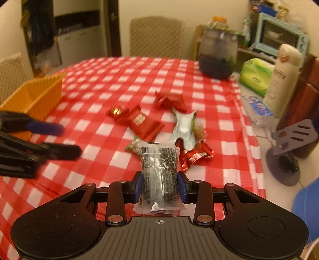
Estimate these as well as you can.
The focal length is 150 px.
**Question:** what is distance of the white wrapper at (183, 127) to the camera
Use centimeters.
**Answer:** 23.3 cm

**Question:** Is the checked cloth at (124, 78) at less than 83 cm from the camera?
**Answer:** yes

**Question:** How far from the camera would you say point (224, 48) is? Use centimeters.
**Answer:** 37.1 cm

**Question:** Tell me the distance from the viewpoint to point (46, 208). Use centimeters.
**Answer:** 5.1 cm

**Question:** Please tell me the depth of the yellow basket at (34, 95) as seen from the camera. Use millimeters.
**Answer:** 361 mm

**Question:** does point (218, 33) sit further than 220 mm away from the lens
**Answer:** yes

